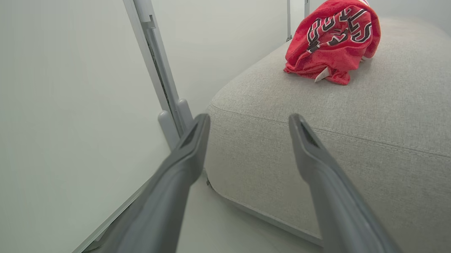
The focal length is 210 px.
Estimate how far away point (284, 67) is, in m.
0.47
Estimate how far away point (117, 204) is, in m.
0.53
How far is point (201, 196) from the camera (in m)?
0.63
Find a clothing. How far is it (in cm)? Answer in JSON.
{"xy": [337, 35], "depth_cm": 35.9}
